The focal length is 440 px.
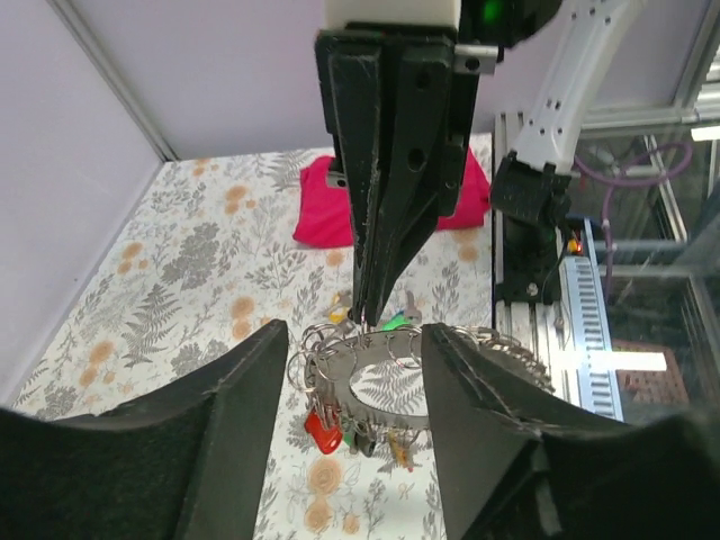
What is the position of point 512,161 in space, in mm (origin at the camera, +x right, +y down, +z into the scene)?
(176, -135, 513)

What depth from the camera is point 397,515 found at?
1.485ft

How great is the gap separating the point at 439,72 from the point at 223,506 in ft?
0.537

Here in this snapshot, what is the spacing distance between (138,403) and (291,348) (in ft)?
1.756

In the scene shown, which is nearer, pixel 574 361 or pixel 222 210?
pixel 574 361

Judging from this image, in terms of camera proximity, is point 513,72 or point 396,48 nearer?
point 396,48

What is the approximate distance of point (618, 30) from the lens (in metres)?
0.428

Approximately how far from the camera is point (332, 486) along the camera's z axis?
1.590 ft

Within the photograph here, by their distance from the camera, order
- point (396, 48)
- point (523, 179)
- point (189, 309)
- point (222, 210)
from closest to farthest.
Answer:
point (396, 48) → point (523, 179) → point (189, 309) → point (222, 210)

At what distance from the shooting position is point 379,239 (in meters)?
0.202

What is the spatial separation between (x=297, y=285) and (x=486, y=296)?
0.917ft

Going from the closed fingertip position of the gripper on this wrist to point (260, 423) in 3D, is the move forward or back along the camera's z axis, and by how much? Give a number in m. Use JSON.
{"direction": "back", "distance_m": 0.045}

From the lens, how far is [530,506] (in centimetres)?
5.9

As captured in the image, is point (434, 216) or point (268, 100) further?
point (268, 100)

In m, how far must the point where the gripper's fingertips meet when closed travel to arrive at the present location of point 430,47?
0.118

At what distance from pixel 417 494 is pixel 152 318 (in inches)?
19.27

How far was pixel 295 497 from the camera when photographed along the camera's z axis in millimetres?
486

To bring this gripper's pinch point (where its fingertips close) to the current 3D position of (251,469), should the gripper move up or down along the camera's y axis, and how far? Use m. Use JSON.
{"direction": "down", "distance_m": 0.024}

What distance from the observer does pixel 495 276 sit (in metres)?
0.603

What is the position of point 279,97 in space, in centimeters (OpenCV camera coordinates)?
(-16.3, -34.9, 85.1)

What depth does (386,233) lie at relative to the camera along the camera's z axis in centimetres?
20.1

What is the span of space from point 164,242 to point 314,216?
0.301 metres

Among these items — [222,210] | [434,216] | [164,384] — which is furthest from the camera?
[222,210]

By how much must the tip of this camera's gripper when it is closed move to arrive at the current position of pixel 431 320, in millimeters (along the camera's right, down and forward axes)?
(95, 40, 433)

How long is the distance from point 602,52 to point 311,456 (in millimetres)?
535

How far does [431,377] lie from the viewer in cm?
12.5

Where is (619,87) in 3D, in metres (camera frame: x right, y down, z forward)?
(0.432, -0.318, 0.727)
